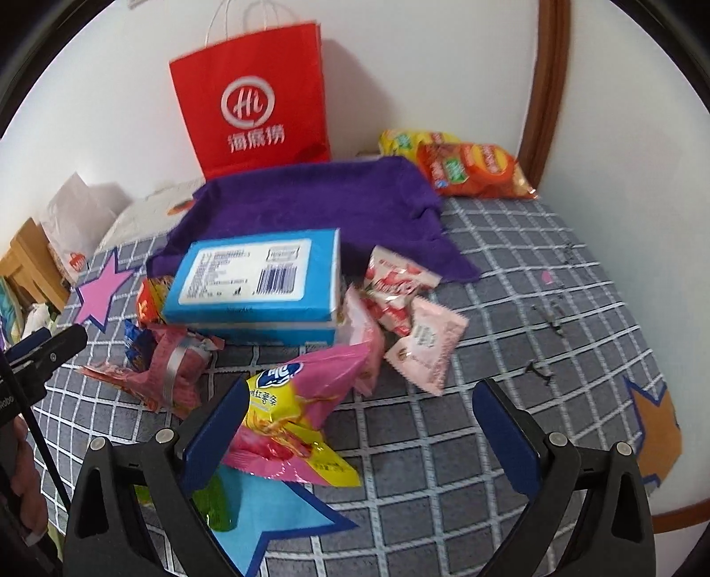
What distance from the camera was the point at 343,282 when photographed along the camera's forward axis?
0.244 m

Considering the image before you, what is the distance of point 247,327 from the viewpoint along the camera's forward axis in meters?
0.207

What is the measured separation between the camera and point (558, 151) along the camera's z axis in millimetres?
420

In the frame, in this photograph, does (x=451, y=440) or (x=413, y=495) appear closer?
(x=413, y=495)

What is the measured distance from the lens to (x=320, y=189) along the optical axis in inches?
15.12

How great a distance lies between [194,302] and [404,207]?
0.902 ft

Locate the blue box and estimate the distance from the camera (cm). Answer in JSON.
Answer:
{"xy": [258, 279], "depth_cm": 20.3}

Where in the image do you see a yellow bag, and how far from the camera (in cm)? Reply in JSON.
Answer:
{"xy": [409, 139], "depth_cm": 40.6}

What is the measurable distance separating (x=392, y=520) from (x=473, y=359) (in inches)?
5.74

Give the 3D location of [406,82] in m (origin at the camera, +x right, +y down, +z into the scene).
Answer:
(0.088, -0.420, 0.391)

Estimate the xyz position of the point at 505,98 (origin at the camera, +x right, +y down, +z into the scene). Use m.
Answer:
(0.319, -0.447, 0.411)

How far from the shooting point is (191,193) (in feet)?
1.434

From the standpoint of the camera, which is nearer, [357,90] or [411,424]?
[411,424]

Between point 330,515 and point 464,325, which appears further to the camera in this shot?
point 464,325

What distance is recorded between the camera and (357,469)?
0.535 ft

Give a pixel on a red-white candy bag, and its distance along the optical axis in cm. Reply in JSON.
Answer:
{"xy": [394, 284], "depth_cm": 24.6}

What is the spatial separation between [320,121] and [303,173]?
0.088 meters

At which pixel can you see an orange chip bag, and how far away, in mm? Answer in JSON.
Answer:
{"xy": [474, 171], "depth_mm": 353}

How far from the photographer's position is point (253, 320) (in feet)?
0.653

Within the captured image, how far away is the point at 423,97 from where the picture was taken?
41.9 centimetres

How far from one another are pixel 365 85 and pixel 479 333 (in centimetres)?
47.4
